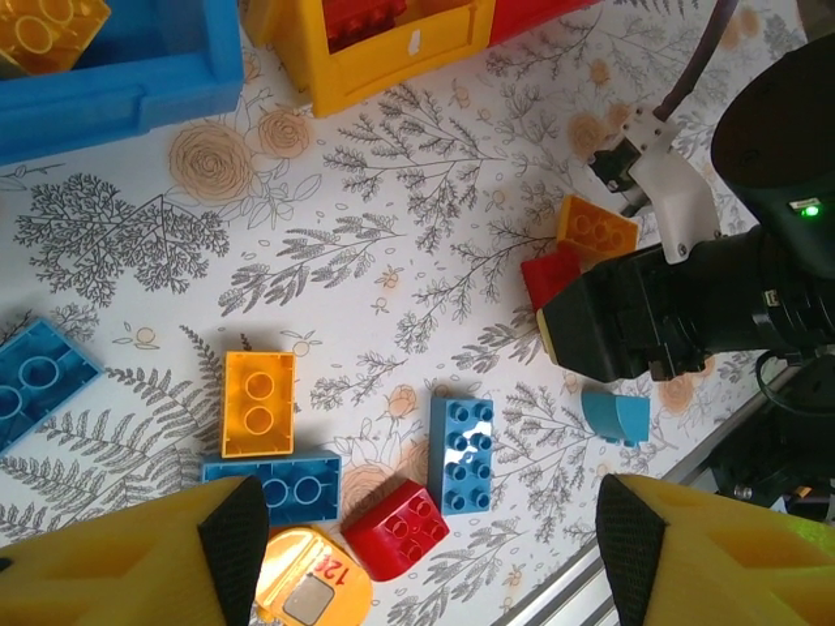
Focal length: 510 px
the orange lego at (x=258, y=377) offset from gripper (L/R)	Left: 8 centimeters.
the blue brick at (x=462, y=423) offset from gripper (L/R)	Right: 2 centimeters.
the blue bin at (x=163, y=64) offset from gripper (L/R)	Left: 10 centimeters.
the orange brick at (x=602, y=235) offset from gripper (L/R)	Right: 12 centimeters.
end effector advance needed to reach the orange brick at (x=602, y=235)	26 centimeters.
